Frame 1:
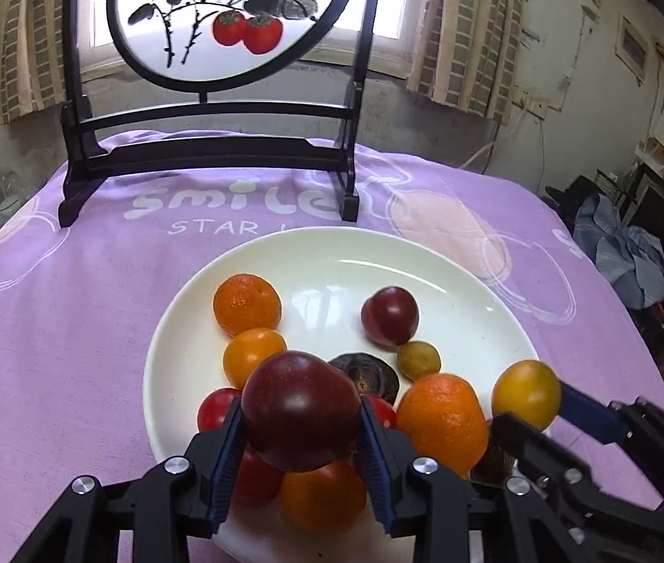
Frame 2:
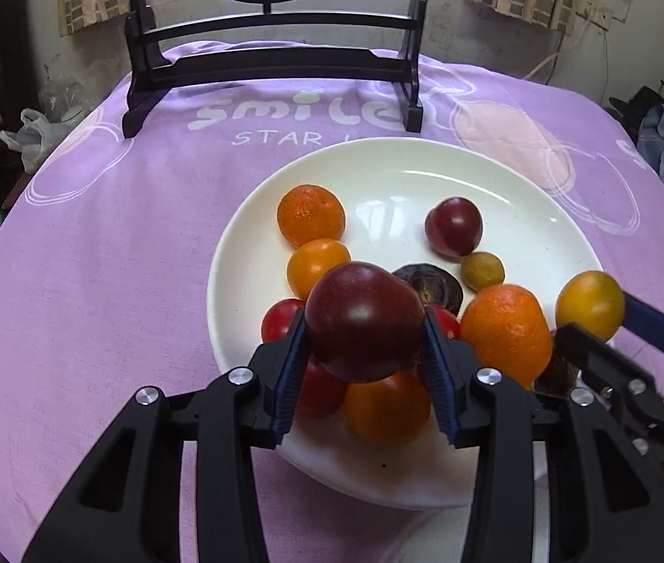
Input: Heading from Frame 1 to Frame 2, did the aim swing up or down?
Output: Down.
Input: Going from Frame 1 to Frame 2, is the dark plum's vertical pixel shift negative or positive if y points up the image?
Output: Positive.
